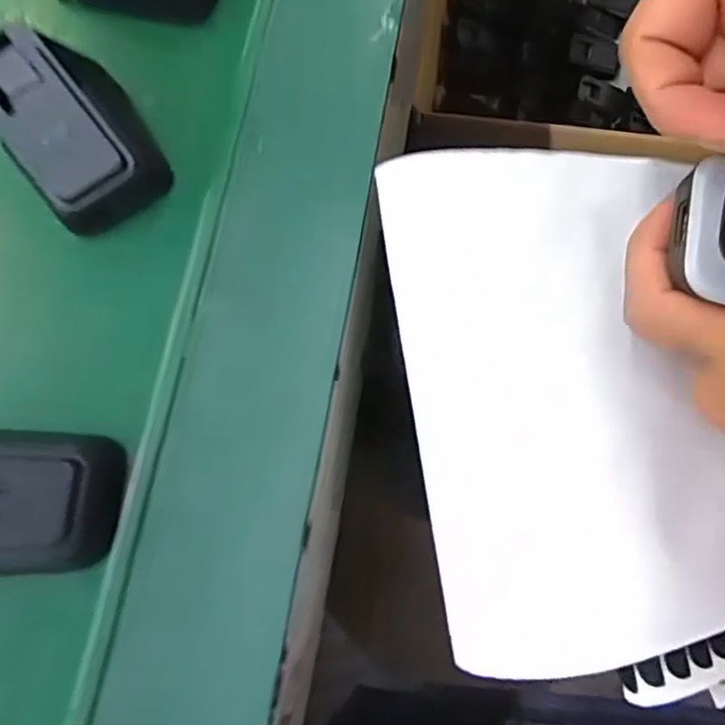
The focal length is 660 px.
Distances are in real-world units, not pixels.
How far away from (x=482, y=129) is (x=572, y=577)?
1.589 ft

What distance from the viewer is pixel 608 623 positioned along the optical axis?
204mm

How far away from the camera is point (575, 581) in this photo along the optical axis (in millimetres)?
210

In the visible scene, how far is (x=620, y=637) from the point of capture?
202 mm

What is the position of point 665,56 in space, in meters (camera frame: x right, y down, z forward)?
(0.082, -0.083, 0.160)

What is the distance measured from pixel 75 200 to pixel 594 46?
1.956ft

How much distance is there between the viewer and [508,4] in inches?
28.27

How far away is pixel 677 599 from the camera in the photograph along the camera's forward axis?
8.20 inches

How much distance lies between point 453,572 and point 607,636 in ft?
0.171

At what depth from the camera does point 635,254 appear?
189 mm

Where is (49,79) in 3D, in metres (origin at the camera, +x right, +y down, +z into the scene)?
(-0.104, -0.099, 0.243)

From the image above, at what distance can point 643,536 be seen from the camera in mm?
212

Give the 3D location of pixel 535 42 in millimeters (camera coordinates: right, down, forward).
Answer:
(195, -361, 690)

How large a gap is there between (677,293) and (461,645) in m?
0.132

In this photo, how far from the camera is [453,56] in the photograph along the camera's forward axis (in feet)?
2.399

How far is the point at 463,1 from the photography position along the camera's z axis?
28.65 inches

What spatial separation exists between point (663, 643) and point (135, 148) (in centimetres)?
24.5
